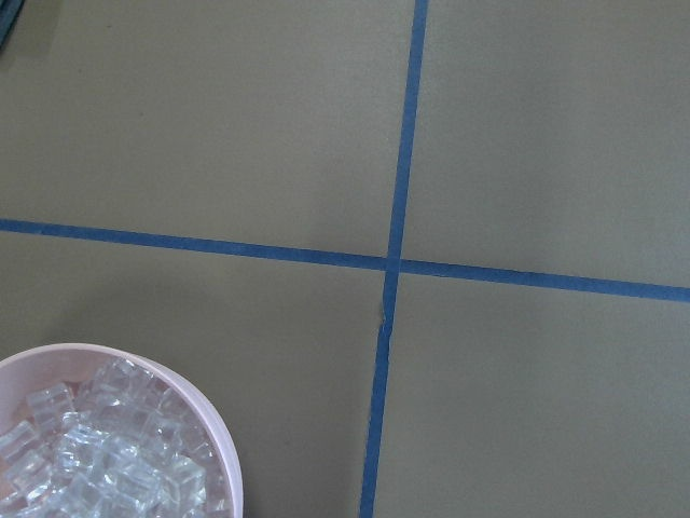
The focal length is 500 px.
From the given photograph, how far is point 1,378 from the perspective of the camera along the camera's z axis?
0.31 meters

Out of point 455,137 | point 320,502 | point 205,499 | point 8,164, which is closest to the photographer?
point 205,499

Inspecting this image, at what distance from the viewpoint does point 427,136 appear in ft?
1.27

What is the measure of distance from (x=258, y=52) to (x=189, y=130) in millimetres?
85

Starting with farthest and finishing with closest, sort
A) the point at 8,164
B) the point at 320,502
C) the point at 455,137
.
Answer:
the point at 8,164 > the point at 455,137 > the point at 320,502

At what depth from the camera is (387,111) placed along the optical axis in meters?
0.39

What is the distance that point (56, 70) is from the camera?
427 mm

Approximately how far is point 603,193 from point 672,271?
0.239ft

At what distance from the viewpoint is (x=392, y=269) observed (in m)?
0.38

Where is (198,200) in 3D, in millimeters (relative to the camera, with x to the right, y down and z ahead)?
(-118, -46, 400)

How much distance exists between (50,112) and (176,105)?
11.2 centimetres

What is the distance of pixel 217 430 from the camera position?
28.8cm

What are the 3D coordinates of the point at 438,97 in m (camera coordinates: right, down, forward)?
(0.072, -0.125, 0.390)

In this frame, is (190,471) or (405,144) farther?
(405,144)

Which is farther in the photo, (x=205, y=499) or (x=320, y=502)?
(x=320, y=502)

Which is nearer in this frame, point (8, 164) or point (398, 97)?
point (398, 97)

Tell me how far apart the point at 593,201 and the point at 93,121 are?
405 mm

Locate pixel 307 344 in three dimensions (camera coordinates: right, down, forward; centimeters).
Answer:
(-2.9, 6.6, 37.6)

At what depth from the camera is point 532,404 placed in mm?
355

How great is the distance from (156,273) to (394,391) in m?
0.21

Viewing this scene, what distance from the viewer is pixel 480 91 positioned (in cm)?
38.7

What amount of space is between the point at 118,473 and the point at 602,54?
45.4 cm

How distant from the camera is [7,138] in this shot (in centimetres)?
42.4
